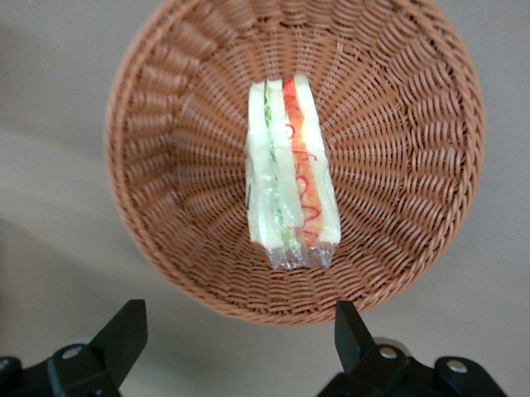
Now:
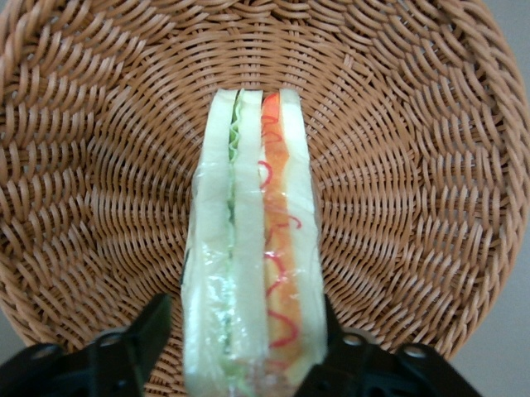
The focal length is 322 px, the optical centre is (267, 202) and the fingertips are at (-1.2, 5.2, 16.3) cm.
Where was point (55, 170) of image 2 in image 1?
[154, 156]
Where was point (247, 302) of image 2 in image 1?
[289, 200]
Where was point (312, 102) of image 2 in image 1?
[318, 80]
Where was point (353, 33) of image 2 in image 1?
[339, 27]
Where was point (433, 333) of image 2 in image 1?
[429, 234]
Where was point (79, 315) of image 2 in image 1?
[182, 250]
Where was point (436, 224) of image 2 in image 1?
[425, 155]
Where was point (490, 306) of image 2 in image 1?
[467, 206]
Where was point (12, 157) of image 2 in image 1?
[132, 149]
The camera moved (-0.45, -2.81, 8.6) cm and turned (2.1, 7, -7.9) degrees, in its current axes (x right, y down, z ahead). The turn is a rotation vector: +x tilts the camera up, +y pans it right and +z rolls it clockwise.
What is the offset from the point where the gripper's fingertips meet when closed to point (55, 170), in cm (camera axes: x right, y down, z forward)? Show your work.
Same point in image 1: (154, 156)
Lens distortion: small
Corrected for the turn = (154, 156) rotated by (-2.1, -7, 7.9) degrees = (116, 147)
Disparity in x = 116 − 55 = 61 px
Pixels from centre = 116 − 267 = -151 px
Depth = (focal length × move right − pixels from centre × move ahead) / disparity = (322 × (-0.45) − (-151) × 8.6) / 61 = (-144.9 − (-1298.6)) / 61 = 1153.7 / 61 = 18.9 cm
Right of the camera = (x − centre x) × depth / focal length = (55 − 267) × 18.9 / 322 = -12.4 cm
Down from the camera = (y − centre y) × depth / focal length = (170 − 202) × 18.9 / 322 = -1.9 cm
Offset = (right, down, depth) − fingertips = (-12.4, -1.9, 18.9) − (-1.2, 5.2, 16.3) = (-11.2, -7.1, 2.6) cm
Between the fingers? no
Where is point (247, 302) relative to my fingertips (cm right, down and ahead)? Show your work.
Same point in image 1: (289, 200)
Lens distortion: small
Corrected for the turn = (289, 200) rotated by (-2.1, -7, 7.9) degrees = (249, 212)
Disparity in y = 212 − 302 = -90 px
Pixels from centre = 212 − 202 = 10 px
Depth = (focal length × move down − pixels from centre × move ahead) / disparity = (322 × (-2.81) − 10 × 8.6) / (-90) = (-904.82 − 86) / (-90) = -990.82 / (-90) = 11.0 cm
Right of the camera = (x − centre x) × depth / focal length = (247 − 267) × 11.0 / 322 = -0.7 cm
Down from the camera = (y − centre y) × depth / focal length = (302 − 202) × 11.0 / 322 = 3.4 cm
Offset = (right, down, depth) − fingertips = (-0.7, 3.4, 11.0) − (-1.2, 5.2, 16.3) = (0.5, -1.8, -5.3) cm
Between the fingers? no
